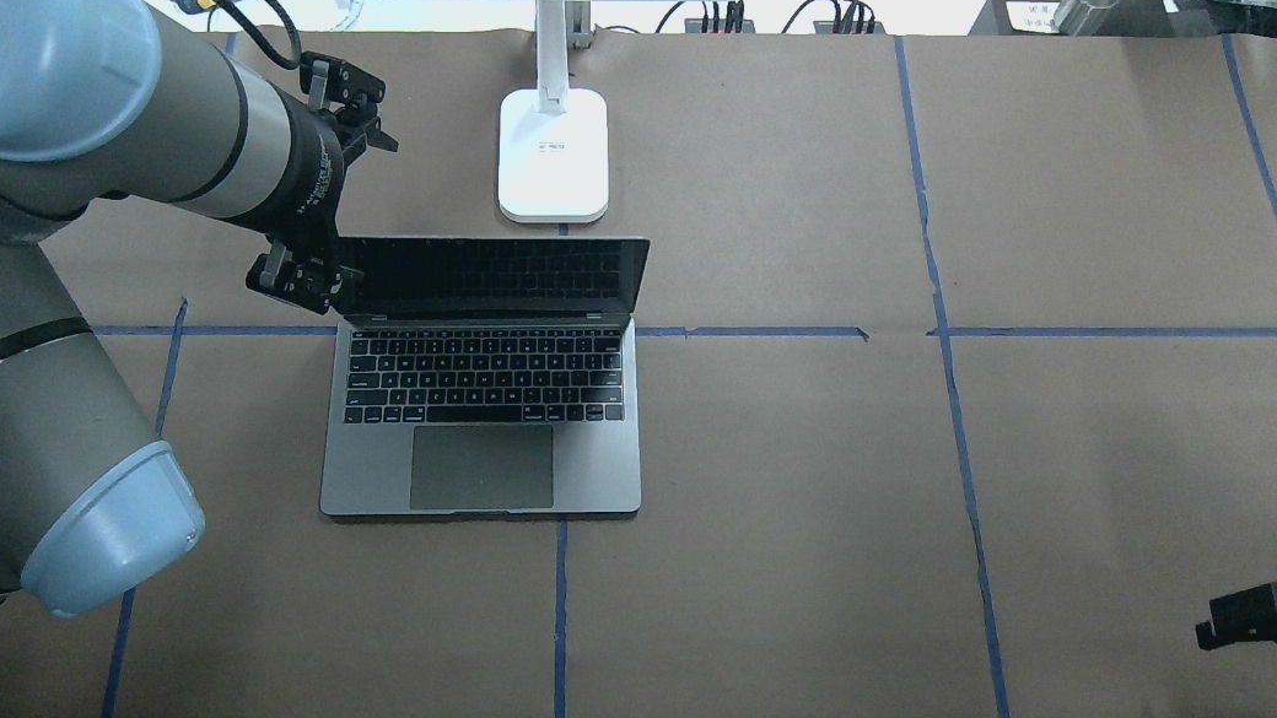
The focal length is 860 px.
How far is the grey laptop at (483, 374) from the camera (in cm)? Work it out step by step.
True size ≈ 31.0 cm
Opposite edges: (330, 374), (636, 374)
Size in pixels = 636 - 330 = 306 px
Depth = focal length * true size / size in pixels = 860 * 31.0 / 306 = 87.1 cm
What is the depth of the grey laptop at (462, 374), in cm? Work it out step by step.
True size ≈ 29.5 cm
Opposite edges: (462, 235), (462, 513)
Size in pixels = 513 - 235 = 278 px
Depth = focal length * true size / size in pixels = 860 * 29.5 / 278 = 91.3 cm
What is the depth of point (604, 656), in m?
0.784
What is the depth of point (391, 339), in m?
0.886
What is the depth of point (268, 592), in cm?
79.7
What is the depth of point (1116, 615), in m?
0.797
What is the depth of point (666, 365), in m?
0.886
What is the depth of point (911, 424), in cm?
86.3
